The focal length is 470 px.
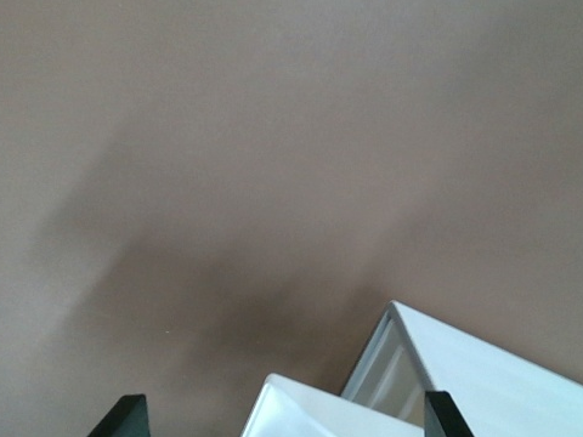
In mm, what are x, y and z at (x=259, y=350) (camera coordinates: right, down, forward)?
(-37, 152, 542)

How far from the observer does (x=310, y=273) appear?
0.519 m

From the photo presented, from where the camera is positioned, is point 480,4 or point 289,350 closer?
point 480,4

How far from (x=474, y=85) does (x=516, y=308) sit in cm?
25.4

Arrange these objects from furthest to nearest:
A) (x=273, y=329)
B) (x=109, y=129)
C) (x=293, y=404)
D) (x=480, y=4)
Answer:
(x=273, y=329), (x=109, y=129), (x=480, y=4), (x=293, y=404)

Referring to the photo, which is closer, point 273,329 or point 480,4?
point 480,4

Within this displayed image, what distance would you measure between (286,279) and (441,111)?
24.3 cm

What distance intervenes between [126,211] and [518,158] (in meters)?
0.418

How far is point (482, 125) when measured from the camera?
0.477 m

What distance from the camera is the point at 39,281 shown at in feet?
1.745

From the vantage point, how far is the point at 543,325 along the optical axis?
523 millimetres

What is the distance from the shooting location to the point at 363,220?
1.652ft

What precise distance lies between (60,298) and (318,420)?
0.383 m

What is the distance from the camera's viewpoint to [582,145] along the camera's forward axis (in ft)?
1.566

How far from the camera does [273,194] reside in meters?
0.501

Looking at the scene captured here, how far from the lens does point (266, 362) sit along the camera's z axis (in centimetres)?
54.4

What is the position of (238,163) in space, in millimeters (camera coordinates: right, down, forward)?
(-54, -57, 495)

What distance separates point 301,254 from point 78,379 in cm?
30.4

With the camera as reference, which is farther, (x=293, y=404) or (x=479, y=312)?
(x=479, y=312)

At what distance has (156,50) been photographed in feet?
1.553

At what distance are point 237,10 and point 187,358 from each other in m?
0.380

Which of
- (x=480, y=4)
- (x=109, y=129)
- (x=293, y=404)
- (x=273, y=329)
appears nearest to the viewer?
(x=293, y=404)

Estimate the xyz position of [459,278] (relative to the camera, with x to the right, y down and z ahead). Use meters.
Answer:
(0.188, 0.067, 0.514)
